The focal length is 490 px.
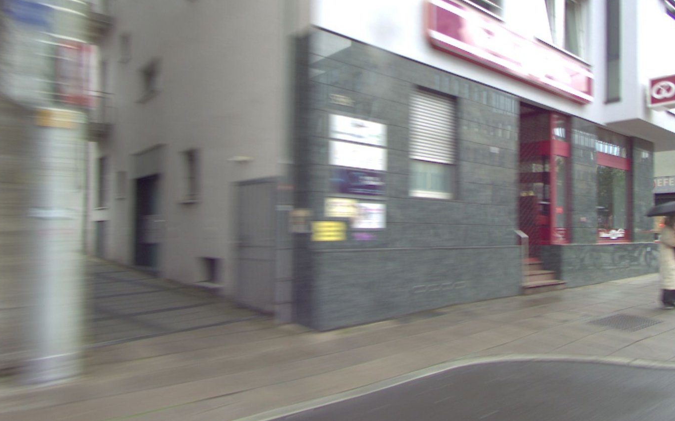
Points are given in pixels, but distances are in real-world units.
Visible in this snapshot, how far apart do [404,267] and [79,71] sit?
4.86m

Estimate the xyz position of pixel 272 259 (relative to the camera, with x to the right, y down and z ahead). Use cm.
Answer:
(-97, 71, 740)

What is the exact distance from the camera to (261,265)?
782 cm

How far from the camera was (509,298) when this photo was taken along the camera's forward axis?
8.84m

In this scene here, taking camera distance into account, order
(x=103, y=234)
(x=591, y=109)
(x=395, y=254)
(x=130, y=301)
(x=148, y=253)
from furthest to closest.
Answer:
1. (x=103, y=234)
2. (x=148, y=253)
3. (x=591, y=109)
4. (x=130, y=301)
5. (x=395, y=254)

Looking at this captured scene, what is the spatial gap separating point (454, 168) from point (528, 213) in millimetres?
3049

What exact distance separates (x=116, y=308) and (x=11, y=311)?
10.9ft

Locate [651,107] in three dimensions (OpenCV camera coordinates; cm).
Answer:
(785, -248, 1200)

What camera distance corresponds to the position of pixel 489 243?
29.5 feet

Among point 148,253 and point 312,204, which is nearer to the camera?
point 312,204

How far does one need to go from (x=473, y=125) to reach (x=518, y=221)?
2233 millimetres

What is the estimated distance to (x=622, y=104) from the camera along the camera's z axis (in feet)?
39.2

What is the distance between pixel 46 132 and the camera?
4473mm

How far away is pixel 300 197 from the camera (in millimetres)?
6989

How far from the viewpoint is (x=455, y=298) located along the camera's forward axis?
8.19 metres

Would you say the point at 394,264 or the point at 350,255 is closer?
the point at 350,255

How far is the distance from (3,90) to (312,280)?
52.2 meters

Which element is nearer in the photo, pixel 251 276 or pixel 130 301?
pixel 251 276

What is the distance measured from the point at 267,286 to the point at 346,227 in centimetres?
161

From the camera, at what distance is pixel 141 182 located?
13403mm

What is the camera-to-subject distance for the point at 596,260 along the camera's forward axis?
11.5 m

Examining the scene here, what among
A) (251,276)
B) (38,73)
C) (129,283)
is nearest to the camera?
(38,73)

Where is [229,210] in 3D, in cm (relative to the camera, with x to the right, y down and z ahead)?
(-189, 0, 879)
